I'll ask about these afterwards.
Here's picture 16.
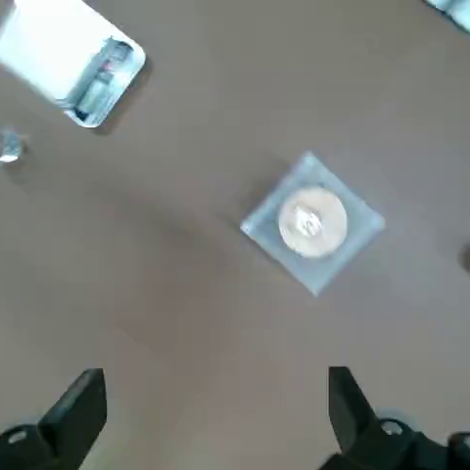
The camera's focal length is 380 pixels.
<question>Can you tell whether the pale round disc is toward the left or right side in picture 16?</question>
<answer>right</answer>
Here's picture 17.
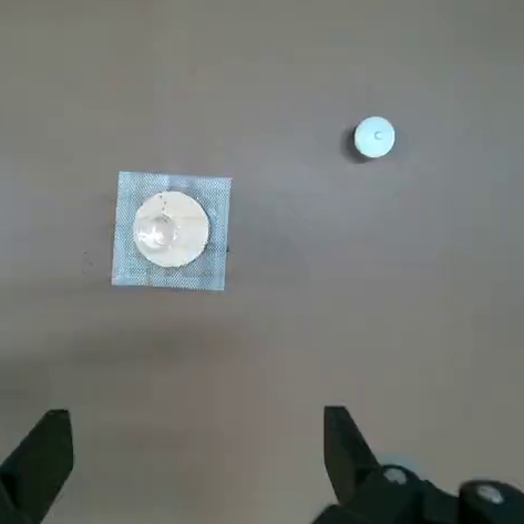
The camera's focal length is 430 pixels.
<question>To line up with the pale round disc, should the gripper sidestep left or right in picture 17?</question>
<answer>left</answer>
